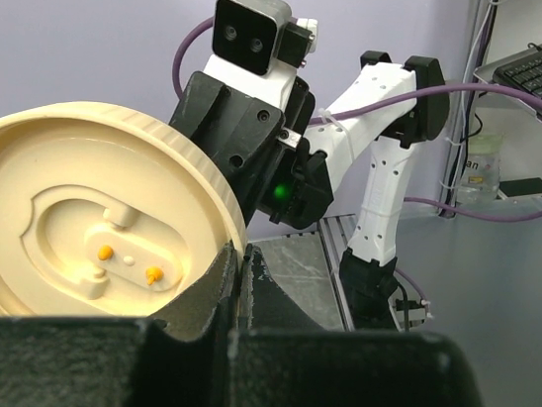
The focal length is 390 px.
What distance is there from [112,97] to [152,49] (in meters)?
0.129

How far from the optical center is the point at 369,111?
416 mm

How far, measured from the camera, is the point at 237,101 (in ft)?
0.770

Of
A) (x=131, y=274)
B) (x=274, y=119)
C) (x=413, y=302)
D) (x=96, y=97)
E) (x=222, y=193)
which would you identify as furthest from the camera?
(x=96, y=97)

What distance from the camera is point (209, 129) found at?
231 mm

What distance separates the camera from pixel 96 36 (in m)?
0.689

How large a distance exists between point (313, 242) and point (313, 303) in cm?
18.1

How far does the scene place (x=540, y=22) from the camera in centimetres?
76.0

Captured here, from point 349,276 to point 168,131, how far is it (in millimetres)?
546

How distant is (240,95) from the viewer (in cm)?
23.5

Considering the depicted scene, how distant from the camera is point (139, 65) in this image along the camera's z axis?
0.724 metres

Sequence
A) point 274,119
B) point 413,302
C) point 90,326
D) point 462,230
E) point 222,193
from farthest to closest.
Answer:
point 462,230 > point 413,302 > point 274,119 > point 222,193 > point 90,326

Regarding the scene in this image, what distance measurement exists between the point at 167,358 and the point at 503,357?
28.52 inches

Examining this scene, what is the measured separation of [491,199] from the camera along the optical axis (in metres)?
0.937

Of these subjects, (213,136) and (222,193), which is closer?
(222,193)

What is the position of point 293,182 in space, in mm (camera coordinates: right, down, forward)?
(19, -18, 339)

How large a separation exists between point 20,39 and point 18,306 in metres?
0.710

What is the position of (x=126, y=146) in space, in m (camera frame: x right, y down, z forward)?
(-0.050, -0.020, 0.133)

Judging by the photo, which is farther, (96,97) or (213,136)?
(96,97)

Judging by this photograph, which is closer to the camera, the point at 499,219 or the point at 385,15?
the point at 385,15

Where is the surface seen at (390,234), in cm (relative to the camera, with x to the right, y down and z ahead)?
(17.8, 4.6, 58.3)

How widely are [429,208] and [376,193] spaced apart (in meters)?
0.434

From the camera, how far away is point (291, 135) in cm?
24.9
